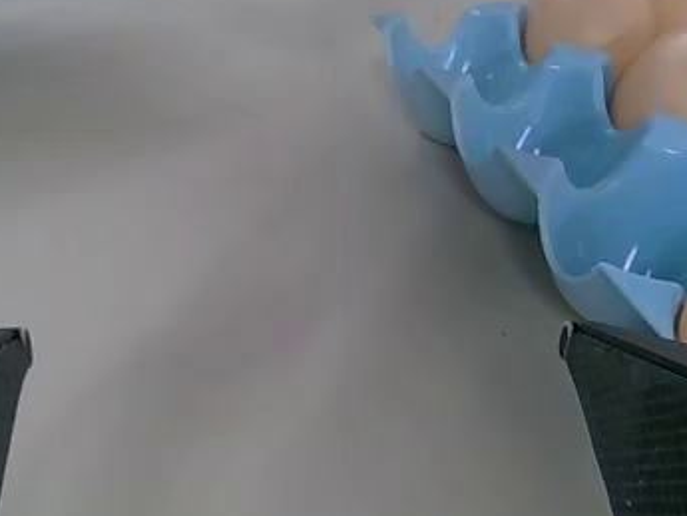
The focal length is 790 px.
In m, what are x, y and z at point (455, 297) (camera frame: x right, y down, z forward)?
(0.029, 0.010, 0.211)

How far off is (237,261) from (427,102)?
0.084m

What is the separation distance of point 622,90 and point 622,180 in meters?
0.045

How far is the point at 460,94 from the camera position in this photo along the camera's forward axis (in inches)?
8.94

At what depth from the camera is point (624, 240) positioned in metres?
0.211

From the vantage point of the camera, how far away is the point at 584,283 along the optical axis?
0.184m

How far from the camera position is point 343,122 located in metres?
0.269

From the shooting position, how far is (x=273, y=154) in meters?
0.250

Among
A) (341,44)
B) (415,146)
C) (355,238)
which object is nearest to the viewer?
(355,238)

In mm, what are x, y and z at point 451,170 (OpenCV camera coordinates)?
(34, -28, 256)

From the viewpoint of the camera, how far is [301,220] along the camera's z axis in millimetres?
227

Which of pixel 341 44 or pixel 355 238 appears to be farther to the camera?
pixel 341 44

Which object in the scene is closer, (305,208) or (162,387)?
(162,387)

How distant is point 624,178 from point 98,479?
149 mm

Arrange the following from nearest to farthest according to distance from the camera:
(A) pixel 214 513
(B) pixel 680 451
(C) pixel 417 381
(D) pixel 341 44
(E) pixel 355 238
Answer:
1. (B) pixel 680 451
2. (A) pixel 214 513
3. (C) pixel 417 381
4. (E) pixel 355 238
5. (D) pixel 341 44

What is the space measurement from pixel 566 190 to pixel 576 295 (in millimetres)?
28

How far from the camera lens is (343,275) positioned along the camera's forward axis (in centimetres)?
21.1

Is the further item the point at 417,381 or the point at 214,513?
the point at 417,381

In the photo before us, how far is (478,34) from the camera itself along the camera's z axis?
0.276 metres

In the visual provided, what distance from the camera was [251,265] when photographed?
0.686 ft

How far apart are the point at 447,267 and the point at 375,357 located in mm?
41

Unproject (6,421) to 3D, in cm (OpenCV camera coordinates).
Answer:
(-4.0, 1.9, 9.0)

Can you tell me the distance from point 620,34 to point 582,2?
17 millimetres
